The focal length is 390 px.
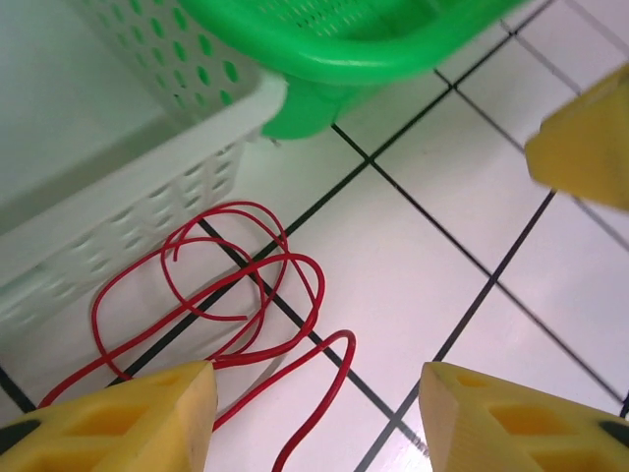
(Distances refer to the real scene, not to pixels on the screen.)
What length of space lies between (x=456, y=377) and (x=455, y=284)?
0.474 ft

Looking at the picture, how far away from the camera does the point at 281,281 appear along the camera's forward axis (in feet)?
0.627

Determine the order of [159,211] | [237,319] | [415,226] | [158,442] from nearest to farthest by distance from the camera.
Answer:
[158,442]
[159,211]
[237,319]
[415,226]

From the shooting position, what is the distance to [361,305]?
0.648 ft

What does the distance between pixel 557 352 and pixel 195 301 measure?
19.9 cm

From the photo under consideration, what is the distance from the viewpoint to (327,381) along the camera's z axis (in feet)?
0.589

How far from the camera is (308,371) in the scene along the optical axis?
0.179 metres

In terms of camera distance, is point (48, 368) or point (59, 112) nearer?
point (48, 368)

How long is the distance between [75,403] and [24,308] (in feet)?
0.268

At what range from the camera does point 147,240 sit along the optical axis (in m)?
0.167

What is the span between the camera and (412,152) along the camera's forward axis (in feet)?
0.797

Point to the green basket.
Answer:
[345,39]

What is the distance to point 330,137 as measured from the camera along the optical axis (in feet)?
0.757

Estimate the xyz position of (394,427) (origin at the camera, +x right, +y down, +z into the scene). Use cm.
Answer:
(3.8, 8.8, 18.0)

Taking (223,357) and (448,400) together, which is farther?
(223,357)

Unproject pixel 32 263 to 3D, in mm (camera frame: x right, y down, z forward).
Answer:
(-67, 6, 92)

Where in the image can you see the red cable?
(246,295)

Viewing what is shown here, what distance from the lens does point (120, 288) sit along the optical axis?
6.72 inches

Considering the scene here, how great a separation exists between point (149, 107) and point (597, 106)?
0.193m
